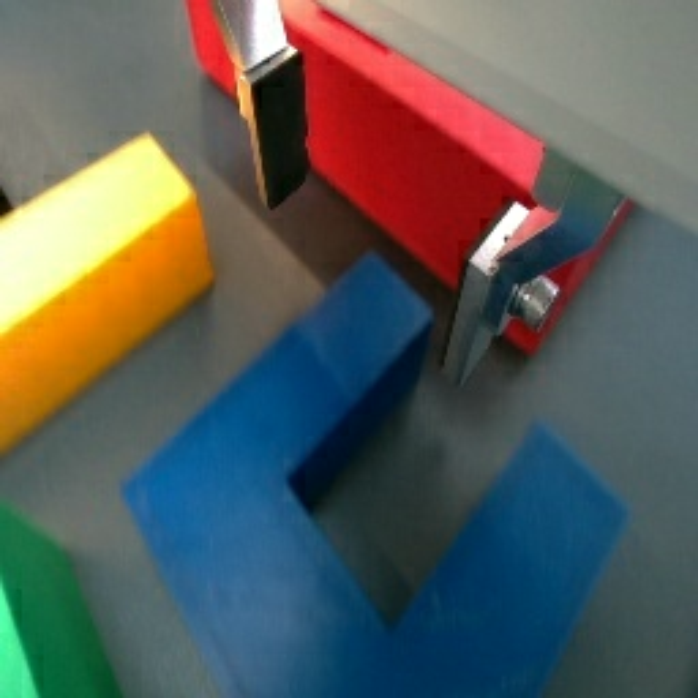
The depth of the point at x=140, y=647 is 12.6 centimetres.
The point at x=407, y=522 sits 14.3 centimetres from the camera.
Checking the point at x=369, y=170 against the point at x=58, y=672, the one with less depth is the point at x=58, y=672.
